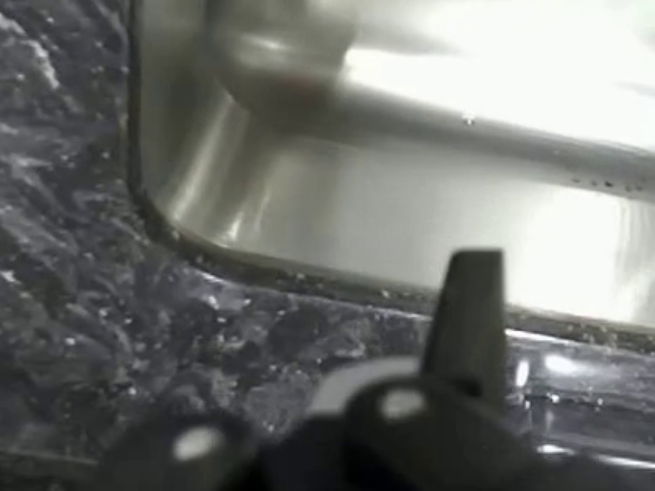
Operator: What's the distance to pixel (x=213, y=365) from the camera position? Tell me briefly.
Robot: 0.465 m.
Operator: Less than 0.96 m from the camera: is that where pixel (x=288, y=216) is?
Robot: yes
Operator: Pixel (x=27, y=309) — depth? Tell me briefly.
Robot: Close to 0.460 m.
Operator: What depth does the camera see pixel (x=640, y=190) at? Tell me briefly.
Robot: Estimated at 0.508 m.
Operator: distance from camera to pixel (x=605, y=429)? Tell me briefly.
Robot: 0.450 m.
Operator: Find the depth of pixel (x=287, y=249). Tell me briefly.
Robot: Roughly 0.453 m.
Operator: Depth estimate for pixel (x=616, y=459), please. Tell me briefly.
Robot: Estimated at 0.446 m.
